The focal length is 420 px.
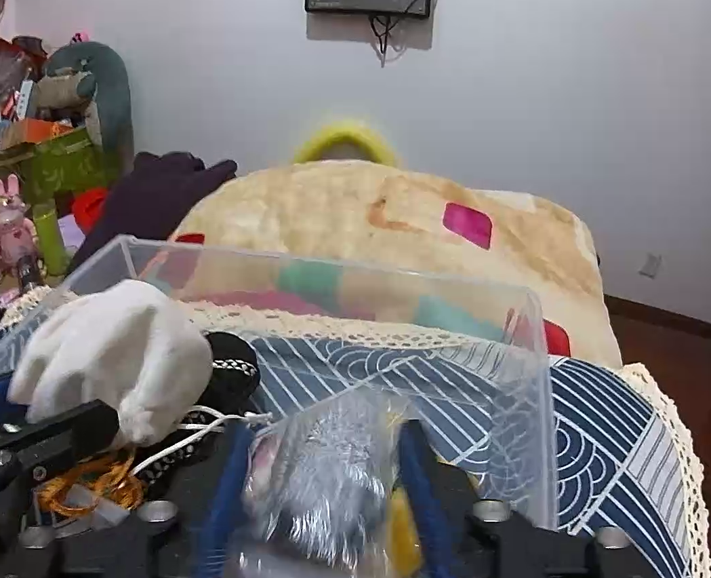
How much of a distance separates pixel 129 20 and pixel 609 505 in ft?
6.209

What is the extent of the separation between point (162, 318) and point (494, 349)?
0.577 ft

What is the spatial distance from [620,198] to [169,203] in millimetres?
1478

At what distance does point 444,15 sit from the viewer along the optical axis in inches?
44.54

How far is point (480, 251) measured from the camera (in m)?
0.616

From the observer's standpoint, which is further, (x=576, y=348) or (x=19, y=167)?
(x=19, y=167)

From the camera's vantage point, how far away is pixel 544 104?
1.223 meters

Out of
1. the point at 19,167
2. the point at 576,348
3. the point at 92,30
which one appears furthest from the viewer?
the point at 92,30

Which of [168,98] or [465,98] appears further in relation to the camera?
[168,98]

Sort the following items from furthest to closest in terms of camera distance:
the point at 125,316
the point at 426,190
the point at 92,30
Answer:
the point at 92,30, the point at 426,190, the point at 125,316

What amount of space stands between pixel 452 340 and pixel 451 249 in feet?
1.235

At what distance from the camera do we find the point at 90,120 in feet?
4.229

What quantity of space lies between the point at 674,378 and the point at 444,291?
5.337ft

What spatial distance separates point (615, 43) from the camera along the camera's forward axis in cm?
103.3

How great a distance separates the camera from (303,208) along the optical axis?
2.152 ft

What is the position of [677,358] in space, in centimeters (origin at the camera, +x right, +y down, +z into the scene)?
(135.6, 24.2, 135.4)

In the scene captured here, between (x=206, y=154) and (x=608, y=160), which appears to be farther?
(x=206, y=154)

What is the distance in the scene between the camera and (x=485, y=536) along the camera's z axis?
0.068 m

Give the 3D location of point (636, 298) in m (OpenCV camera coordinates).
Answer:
(1.212, 0.006, 1.509)

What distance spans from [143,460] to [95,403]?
34 millimetres

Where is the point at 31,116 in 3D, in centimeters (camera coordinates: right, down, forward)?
(-127.9, -75.1, 121.9)

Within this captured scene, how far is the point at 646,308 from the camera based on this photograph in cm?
150.3

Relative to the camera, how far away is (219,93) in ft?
4.560
